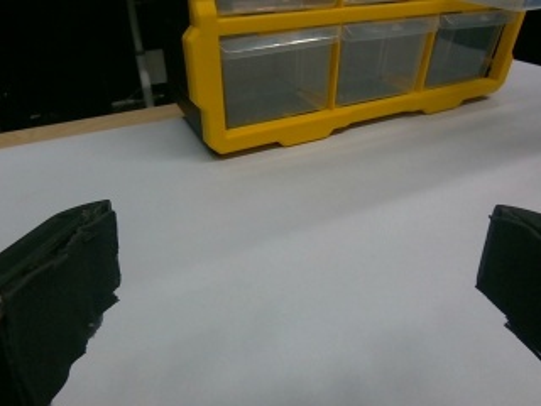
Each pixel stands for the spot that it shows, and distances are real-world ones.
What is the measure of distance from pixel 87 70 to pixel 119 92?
0.158 m

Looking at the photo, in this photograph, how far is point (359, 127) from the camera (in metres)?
0.409

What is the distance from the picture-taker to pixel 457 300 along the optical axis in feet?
0.712

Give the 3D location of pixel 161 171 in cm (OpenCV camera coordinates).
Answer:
(-10.0, -2.9, 33.5)

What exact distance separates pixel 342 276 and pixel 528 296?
155 mm

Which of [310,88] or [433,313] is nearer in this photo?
[433,313]

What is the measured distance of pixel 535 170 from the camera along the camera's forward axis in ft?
1.107

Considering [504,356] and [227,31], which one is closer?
[504,356]

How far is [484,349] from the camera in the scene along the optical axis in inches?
7.53

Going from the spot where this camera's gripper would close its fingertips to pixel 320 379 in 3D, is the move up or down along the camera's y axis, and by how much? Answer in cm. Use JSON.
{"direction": "down", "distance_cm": 7.8}

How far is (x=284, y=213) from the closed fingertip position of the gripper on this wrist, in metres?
0.170

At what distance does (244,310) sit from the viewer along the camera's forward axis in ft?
0.692

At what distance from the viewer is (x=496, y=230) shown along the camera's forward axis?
0.086 m

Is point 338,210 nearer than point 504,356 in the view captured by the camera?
No

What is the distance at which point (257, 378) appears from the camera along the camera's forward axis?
17.9 centimetres

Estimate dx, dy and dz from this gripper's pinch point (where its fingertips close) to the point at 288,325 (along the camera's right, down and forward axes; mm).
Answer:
(2, 60, 89)

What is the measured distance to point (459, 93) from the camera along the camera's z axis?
0.444 metres

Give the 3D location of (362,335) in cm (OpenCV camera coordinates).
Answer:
(4.9, 7.1, 19.8)

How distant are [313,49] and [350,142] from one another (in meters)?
0.099

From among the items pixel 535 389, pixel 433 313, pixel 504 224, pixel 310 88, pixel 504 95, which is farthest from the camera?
pixel 504 95

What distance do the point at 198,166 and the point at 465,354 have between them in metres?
0.253

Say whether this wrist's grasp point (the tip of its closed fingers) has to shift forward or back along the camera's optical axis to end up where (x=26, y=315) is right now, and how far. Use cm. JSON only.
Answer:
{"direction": "back", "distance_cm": 5.6}

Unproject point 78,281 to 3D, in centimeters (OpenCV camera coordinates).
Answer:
(-3.8, 1.6, 7.2)

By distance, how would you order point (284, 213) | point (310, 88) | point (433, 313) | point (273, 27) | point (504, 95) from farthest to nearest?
1. point (504, 95)
2. point (310, 88)
3. point (273, 27)
4. point (284, 213)
5. point (433, 313)

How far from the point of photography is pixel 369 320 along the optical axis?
20.5 cm

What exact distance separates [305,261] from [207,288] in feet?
0.217

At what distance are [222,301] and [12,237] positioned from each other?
17.0cm
